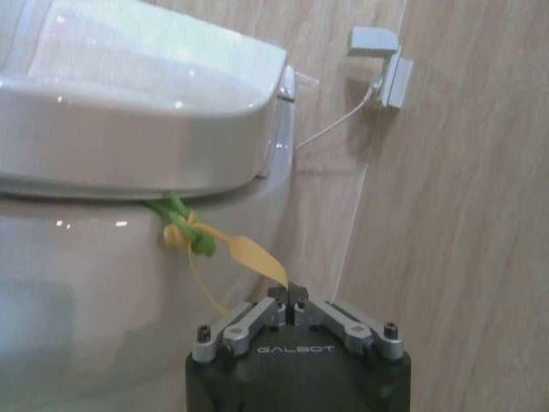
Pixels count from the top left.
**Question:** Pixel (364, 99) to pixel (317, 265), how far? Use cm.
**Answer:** 35.4 centimeters

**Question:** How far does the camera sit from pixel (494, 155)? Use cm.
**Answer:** 35.7 centimeters

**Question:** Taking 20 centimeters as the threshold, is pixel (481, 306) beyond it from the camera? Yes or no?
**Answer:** yes

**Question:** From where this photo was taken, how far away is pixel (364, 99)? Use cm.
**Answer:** 72.6 centimeters

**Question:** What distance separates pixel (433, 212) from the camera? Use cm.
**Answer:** 46.6 centimeters

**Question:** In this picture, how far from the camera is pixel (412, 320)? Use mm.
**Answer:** 462 millimeters

